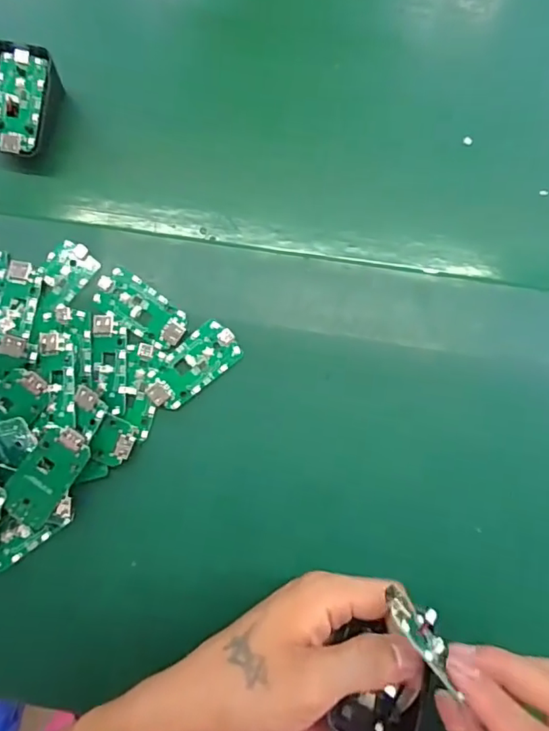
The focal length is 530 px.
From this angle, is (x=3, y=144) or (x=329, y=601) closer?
(x=329, y=601)

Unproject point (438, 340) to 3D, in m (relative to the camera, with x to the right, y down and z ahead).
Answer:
(0.106, -0.017, 0.343)

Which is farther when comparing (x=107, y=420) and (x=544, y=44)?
(x=544, y=44)

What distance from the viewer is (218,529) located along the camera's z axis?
0.335 metres

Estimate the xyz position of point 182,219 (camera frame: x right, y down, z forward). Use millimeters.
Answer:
(-63, -101, 353)

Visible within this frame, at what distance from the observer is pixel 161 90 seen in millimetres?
437

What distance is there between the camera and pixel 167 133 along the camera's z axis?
45.7cm

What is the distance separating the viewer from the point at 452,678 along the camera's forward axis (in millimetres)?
245

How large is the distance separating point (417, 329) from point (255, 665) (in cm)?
21.3

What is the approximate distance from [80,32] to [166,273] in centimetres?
22.4

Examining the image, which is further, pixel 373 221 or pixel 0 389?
pixel 373 221

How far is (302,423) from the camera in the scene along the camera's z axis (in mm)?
349

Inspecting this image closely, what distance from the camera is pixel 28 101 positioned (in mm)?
334

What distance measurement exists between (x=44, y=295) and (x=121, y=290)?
0.162 feet

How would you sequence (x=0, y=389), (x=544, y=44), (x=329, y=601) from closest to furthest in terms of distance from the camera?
1. (x=329, y=601)
2. (x=0, y=389)
3. (x=544, y=44)

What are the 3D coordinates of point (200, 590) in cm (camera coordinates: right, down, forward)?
(-4.5, 13.6, 32.6)

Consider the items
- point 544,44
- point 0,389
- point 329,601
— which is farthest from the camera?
point 544,44

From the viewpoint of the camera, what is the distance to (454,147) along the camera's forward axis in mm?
496

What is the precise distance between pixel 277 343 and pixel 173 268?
8.3cm

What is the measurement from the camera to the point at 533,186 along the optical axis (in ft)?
1.564

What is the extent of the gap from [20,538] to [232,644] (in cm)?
15.6

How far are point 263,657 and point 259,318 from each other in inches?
7.34

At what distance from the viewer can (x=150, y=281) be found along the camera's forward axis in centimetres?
33.6
